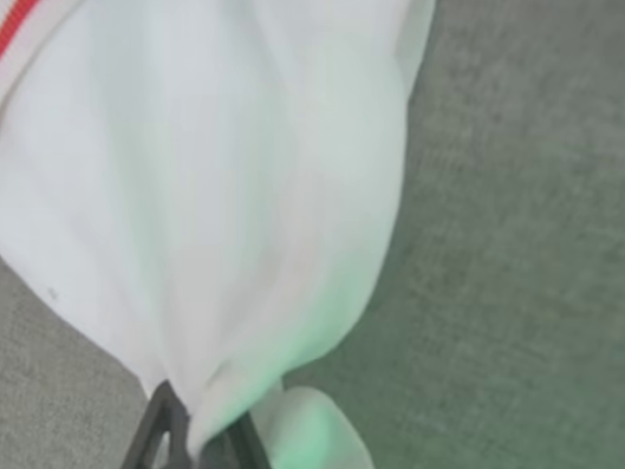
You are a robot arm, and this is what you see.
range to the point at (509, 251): 0.107 meters
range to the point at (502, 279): 0.108 meters
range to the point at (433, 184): 0.109 meters
